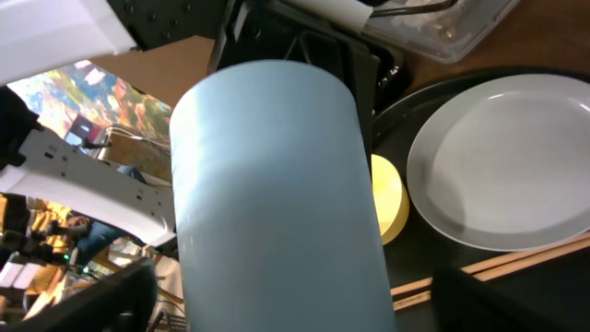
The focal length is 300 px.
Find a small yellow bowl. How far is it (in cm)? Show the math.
Pixel: (390, 195)
Endpoints: (383, 157), (398, 235)
Size in pixels = sqrt((398 - 383)^2 + (235 - 157)^2) = 79 px
Physical size ≈ 9.2 cm
Depth = focal length * physical size / size in pixels = 300 * 9.2 / 79 = 34.9 cm
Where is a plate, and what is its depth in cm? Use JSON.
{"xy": [499, 160], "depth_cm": 31.3}
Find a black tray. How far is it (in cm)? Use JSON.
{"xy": [548, 287], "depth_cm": 24.7}
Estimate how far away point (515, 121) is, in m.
0.316
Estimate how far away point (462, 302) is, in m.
0.077
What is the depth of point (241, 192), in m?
0.074
